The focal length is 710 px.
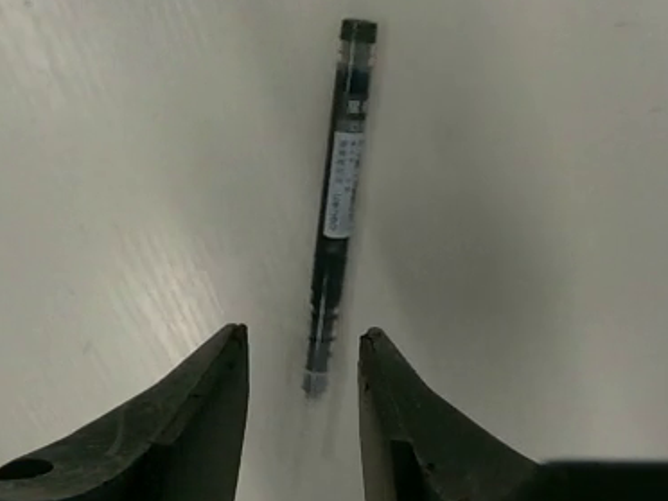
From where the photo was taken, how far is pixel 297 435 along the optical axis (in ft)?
0.764

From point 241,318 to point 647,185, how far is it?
123mm

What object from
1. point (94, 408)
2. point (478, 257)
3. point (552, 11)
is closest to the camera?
point (552, 11)

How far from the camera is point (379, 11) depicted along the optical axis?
0.180 meters

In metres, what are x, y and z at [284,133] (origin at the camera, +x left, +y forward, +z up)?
(0.014, 0.193, 0.032)

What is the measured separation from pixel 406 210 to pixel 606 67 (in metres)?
0.064

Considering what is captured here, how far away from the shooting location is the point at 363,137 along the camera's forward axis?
192 mm

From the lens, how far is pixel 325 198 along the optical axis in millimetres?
196

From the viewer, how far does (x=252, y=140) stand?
194 millimetres

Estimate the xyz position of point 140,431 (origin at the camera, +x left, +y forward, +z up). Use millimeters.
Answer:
(24, 89, -23)

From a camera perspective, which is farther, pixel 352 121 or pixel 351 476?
pixel 351 476

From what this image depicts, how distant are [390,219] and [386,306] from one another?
0.028 m

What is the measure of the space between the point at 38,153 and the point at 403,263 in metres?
0.109

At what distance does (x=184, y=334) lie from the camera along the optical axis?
0.721 feet

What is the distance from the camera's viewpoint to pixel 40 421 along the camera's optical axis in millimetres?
235

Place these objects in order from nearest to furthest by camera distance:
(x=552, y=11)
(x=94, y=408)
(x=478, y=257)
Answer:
(x=552, y=11), (x=478, y=257), (x=94, y=408)

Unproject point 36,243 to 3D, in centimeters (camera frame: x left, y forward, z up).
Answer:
(8.9, 20.9, 0.2)

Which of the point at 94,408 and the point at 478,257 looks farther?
the point at 94,408

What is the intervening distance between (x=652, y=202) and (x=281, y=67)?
0.359ft

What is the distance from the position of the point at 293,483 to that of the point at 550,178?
0.132 meters

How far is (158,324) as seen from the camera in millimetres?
218

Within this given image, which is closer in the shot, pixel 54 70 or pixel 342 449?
pixel 54 70

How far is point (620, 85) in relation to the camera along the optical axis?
18.5cm
